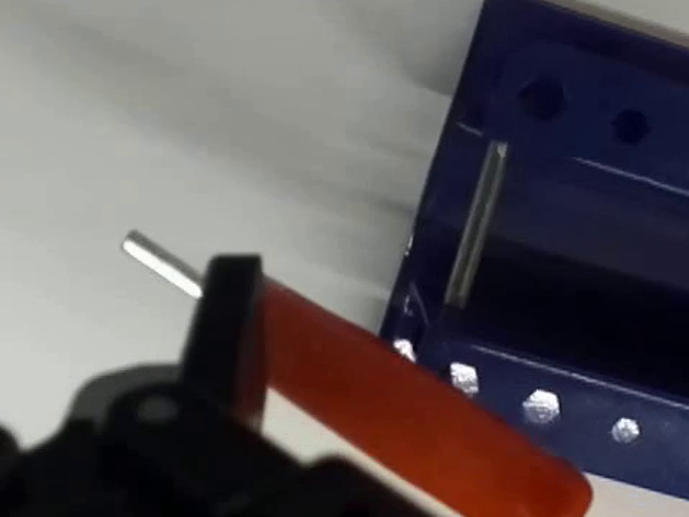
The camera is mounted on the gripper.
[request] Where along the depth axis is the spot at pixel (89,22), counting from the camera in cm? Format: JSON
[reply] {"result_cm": 35.7}
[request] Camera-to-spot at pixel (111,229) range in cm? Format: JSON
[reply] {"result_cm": 36.5}
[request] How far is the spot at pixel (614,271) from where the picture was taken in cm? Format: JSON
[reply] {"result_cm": 32.8}
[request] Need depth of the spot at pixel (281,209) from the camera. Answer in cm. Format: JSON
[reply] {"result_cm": 36.2}
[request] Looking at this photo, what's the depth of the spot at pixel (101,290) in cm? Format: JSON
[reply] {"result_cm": 36.7}
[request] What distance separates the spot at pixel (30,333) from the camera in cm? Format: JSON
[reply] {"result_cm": 36.9}
